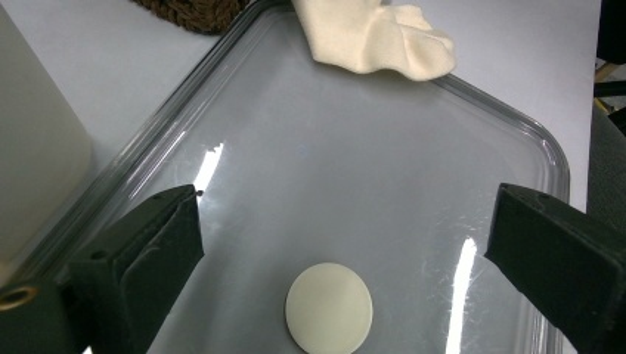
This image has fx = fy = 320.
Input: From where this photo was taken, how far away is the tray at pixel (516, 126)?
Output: 19.3 cm
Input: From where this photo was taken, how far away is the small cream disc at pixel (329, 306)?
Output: 12.5 cm
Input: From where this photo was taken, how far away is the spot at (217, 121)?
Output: 14.8 cm
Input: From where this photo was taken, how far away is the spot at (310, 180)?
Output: 14.8 cm
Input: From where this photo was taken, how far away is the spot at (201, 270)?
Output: 12.3 cm
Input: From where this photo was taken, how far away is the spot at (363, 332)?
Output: 12.5 cm
